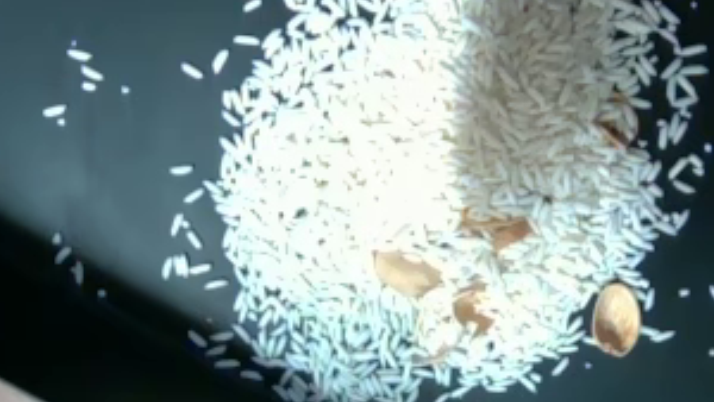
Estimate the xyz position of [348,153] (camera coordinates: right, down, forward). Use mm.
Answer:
(-2, -12, 204)

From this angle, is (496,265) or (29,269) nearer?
(496,265)

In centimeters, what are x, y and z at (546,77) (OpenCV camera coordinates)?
(4.8, -3.1, 19.4)

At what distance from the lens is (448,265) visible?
204mm

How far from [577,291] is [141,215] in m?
0.120

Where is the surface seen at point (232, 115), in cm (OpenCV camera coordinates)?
(-3.2, -2.2, 20.8)

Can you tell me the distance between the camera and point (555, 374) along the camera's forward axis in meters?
0.209

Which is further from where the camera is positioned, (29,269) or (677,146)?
(29,269)

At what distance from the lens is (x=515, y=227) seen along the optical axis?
20.0cm

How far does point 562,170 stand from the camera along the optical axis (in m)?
0.197

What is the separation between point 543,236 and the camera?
0.656ft

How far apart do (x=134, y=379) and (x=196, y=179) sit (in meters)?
0.055

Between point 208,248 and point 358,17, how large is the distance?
7.3 centimetres

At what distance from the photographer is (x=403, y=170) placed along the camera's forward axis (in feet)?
0.662

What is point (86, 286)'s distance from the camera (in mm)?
222

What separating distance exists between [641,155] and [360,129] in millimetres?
73

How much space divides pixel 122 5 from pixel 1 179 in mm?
59

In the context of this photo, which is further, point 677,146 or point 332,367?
point 332,367

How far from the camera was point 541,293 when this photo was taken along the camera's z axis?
0.668ft

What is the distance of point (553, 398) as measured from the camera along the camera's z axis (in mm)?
211

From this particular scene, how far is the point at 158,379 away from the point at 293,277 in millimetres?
46
